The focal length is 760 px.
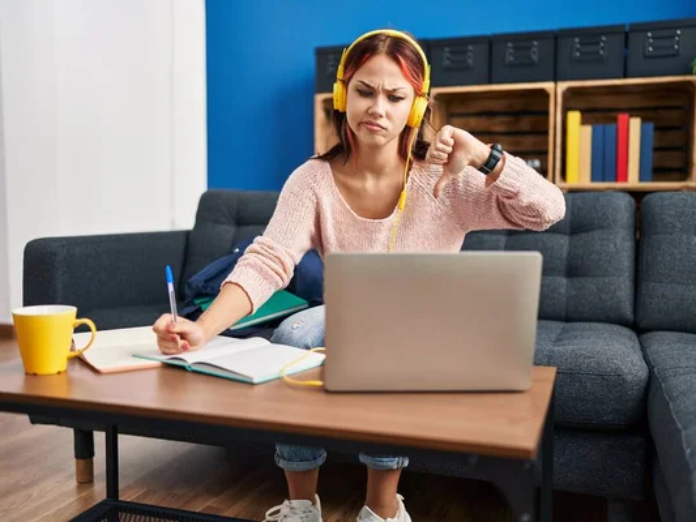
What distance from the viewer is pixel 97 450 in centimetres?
213

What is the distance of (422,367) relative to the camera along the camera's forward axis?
867mm

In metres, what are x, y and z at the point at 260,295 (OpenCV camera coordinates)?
(-0.14, 0.05, 1.21)

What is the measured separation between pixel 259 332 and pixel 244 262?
2.16 ft

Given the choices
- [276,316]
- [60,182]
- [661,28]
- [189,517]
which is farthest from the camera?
[60,182]

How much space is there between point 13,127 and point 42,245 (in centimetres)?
182

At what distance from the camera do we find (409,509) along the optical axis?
68.5 inches

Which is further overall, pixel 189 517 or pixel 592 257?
pixel 592 257

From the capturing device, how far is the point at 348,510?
67.8 inches

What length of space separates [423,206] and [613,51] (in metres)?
2.16

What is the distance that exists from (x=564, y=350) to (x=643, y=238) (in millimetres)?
624

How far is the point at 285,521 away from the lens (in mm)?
1209

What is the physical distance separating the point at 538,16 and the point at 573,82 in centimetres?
51

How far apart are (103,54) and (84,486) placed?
2643 mm

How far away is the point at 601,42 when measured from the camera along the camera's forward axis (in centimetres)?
312

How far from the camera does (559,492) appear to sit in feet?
6.04

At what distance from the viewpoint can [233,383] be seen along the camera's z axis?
931mm

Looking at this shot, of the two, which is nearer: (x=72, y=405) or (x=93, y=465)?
(x=72, y=405)

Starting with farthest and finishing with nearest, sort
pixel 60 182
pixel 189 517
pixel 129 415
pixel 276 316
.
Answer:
pixel 60 182
pixel 276 316
pixel 189 517
pixel 129 415

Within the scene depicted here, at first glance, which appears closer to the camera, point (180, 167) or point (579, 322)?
point (579, 322)

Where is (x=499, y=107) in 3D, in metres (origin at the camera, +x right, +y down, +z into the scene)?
(0.71, -0.72, 3.61)

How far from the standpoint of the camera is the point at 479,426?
759 mm

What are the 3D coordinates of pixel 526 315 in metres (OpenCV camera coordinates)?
(0.20, 0.06, 0.84)
